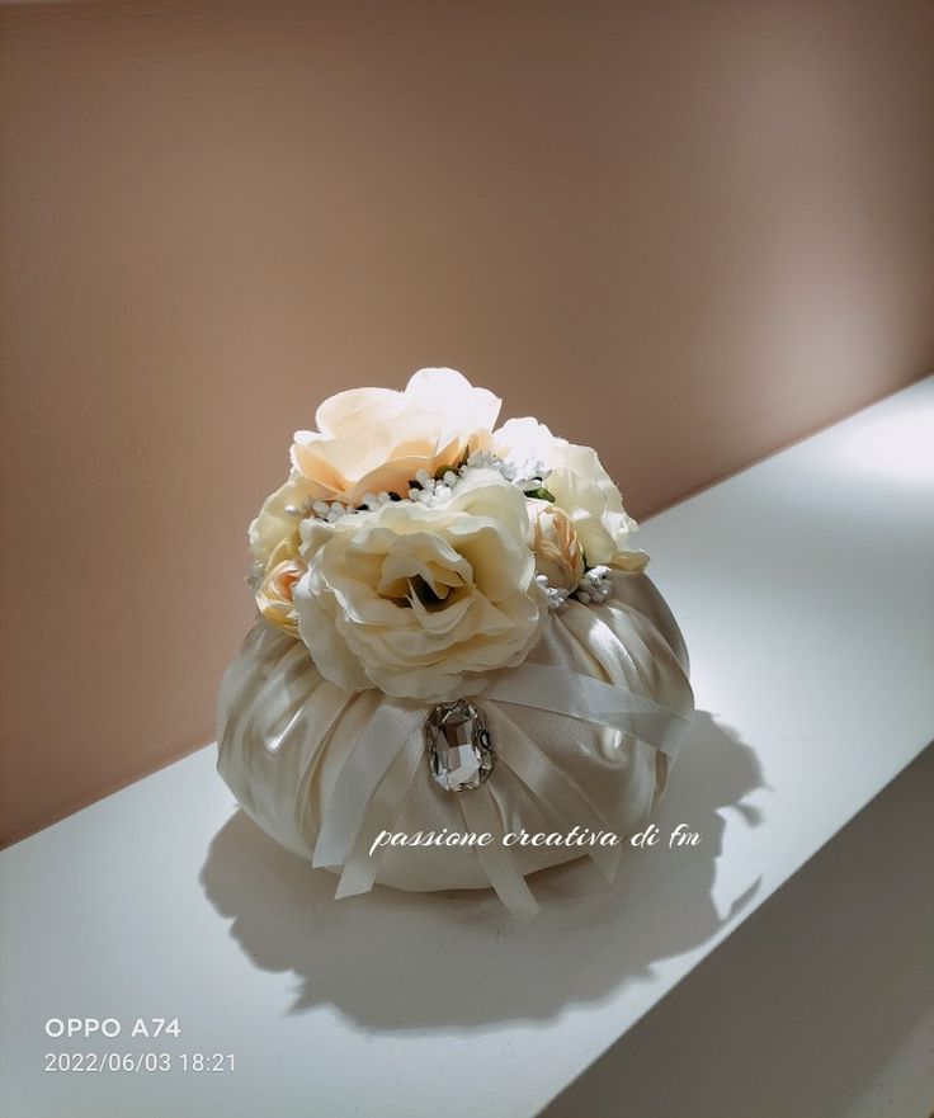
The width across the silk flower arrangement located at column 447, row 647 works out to 13.8 cm.
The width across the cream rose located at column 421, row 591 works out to 7.2 cm.
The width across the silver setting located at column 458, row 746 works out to 1.9 cm.
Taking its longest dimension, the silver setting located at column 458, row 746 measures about 2.7 cm.
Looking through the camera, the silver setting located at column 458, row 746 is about 58.8 cm away.
